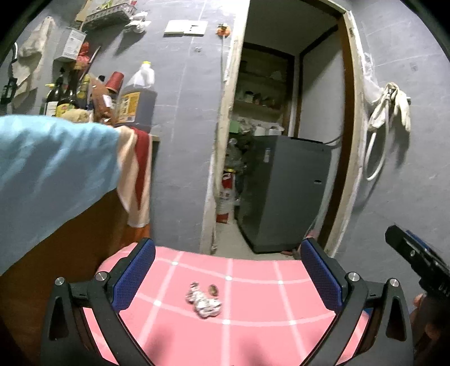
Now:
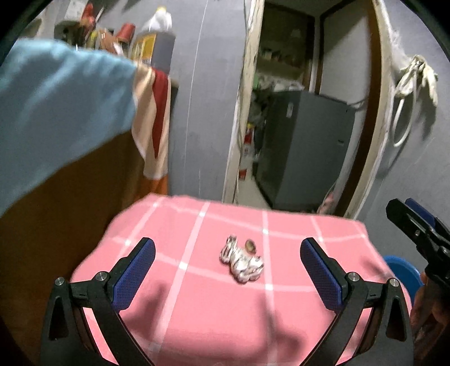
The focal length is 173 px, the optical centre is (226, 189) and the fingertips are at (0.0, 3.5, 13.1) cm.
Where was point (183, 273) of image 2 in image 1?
[157, 308]
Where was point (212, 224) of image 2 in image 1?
[182, 272]
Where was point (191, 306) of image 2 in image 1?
[162, 332]
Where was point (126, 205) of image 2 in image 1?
[112, 251]
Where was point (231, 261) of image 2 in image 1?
[193, 301]
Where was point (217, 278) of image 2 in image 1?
[183, 313]
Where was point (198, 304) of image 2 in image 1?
[168, 330]
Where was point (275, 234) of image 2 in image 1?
[237, 280]
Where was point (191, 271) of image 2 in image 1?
[163, 307]
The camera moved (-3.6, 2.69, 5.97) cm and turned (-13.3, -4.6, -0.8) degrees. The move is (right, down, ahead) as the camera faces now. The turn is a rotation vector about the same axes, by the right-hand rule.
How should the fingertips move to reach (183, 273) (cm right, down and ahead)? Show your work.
In image 1: (157, 308)
Lens distortion: too large to triangulate
Depth by eye ≈ 17.4 cm
Right of the camera ≈ -4.8 cm
Down from the camera ≈ 9.4 cm
Offset = (right, down, depth) - fingertips = (-4.8, 9.4, 17.4) - (0.0, 3.5, 13.1) = (-4.8, 5.9, 4.3) cm
If I closed now, would that point be between the fingertips? no
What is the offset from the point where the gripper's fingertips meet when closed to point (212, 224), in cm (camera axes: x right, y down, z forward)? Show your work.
In image 1: (182, 272)
Lens distortion: too large to triangulate
Depth by eye ≈ 25.4 cm
Right of the camera = (x - centre x) · depth / focal length = (212 - 226) · 25.4 / 173 = -2.1 cm
Down from the camera = (y - centre y) · depth / focal length = (224 - 189) · 25.4 / 173 = 5.1 cm
Offset = (right, down, depth) - fingertips = (-2.1, 5.1, 25.4) - (0.0, 3.5, 13.1) = (-2.1, 1.6, 12.3) cm
If I closed now, would that point be between the fingertips? no
